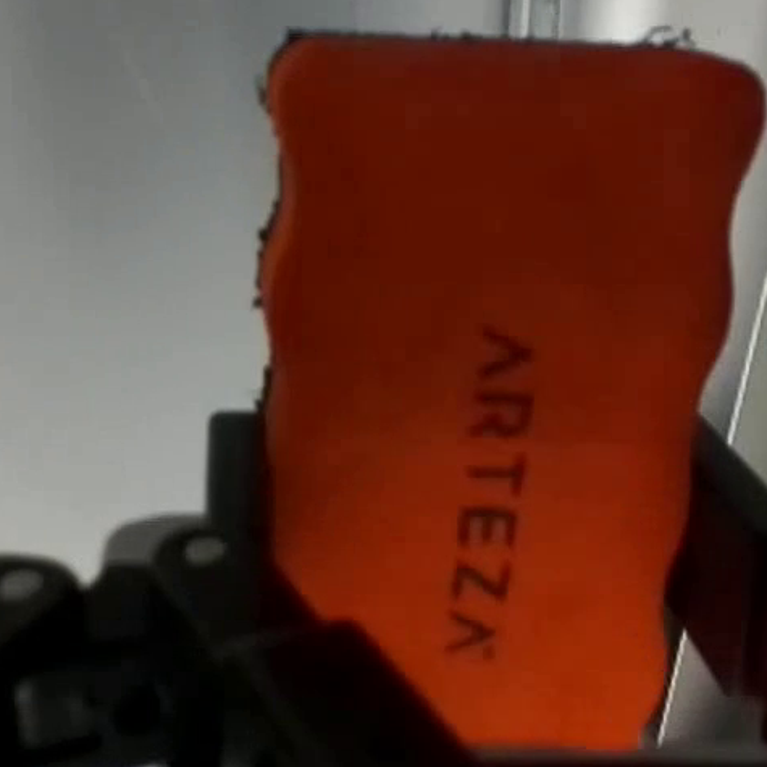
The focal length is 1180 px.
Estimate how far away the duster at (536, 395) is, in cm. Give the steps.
True span ≈ 5.1 cm
Endpoints: (270, 384), (698, 402)
Apparent span = √((698 - 270)² + (402 - 384)²) = 428 px
Distance = focal length × true span / apparent span = 1180 × 5.1 / 428 = 14.1 cm
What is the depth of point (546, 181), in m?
0.136
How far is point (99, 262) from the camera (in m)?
0.218
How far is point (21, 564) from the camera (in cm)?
11.8
